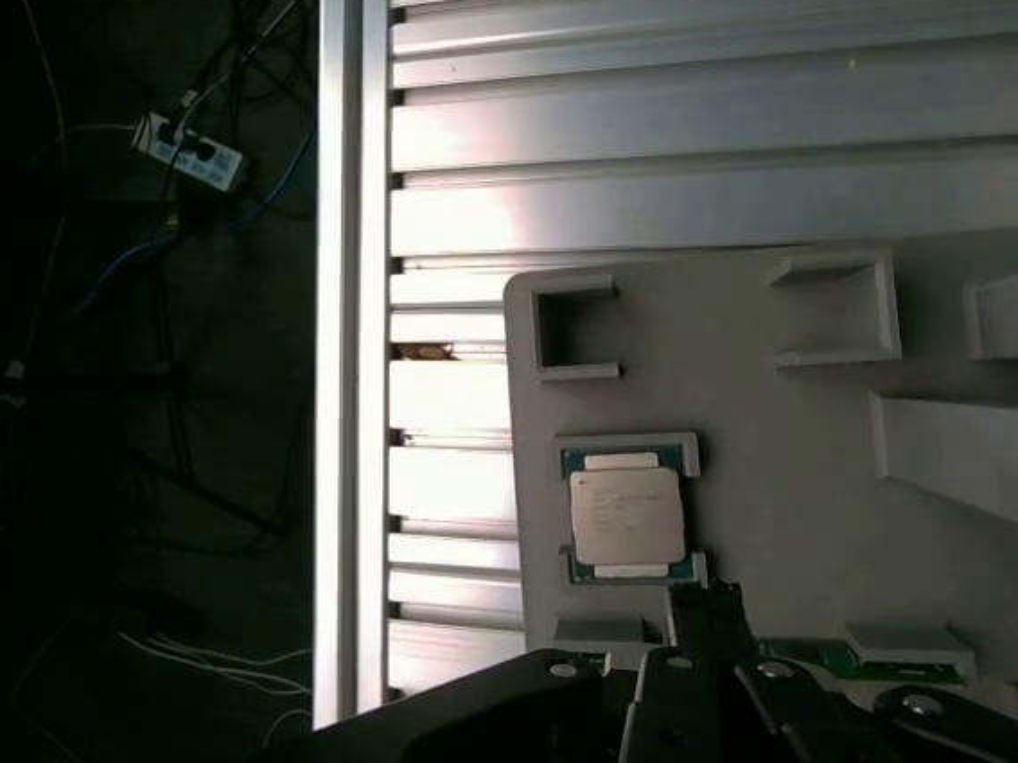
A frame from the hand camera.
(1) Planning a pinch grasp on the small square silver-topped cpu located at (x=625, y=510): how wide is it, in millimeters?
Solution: 42 millimeters.
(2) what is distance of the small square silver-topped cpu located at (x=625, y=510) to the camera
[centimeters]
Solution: 27.9 centimeters.
